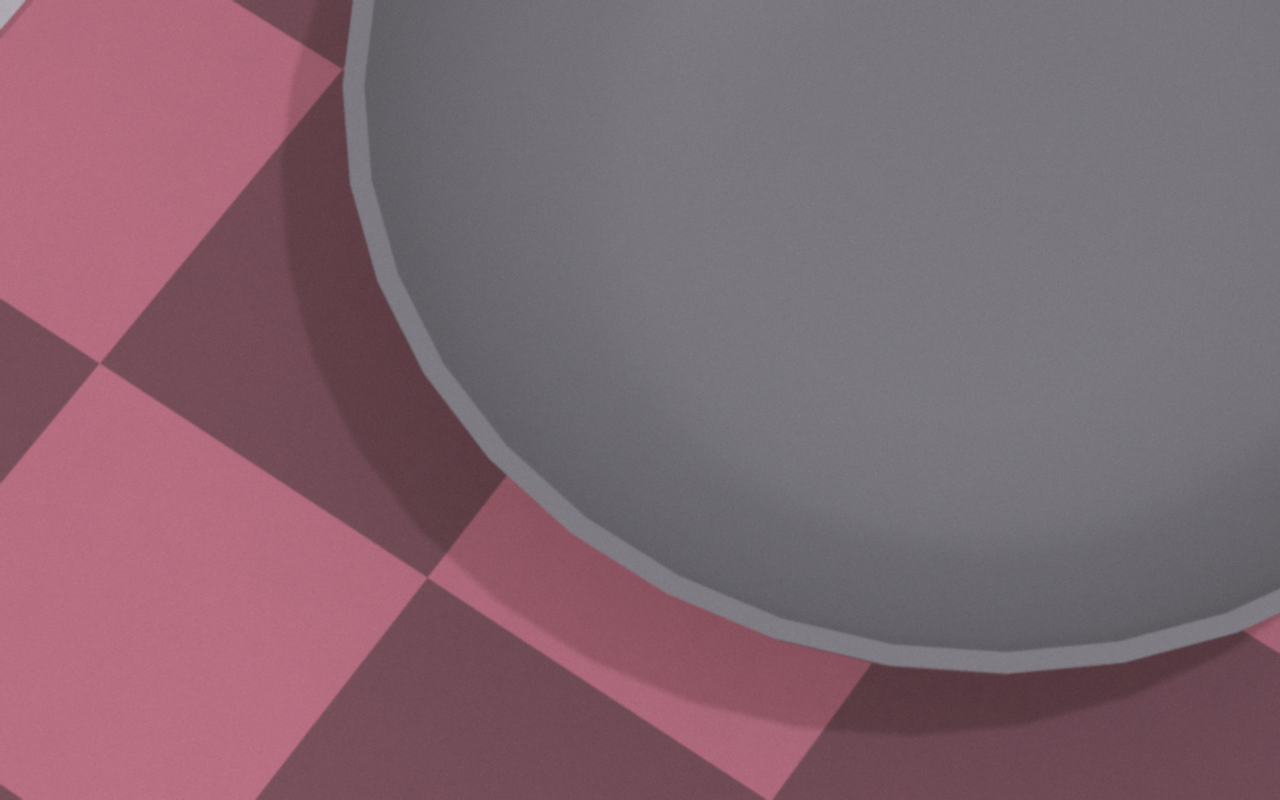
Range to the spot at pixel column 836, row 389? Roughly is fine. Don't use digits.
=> Sixty-six centimetres.
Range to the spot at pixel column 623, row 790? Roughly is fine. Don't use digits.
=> Sixty-four centimetres.
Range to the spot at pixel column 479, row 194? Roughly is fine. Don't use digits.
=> Sixty-six centimetres.
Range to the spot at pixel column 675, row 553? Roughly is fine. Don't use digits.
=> Sixty-three centimetres.
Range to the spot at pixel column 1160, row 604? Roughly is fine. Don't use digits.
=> Sixty-three centimetres.
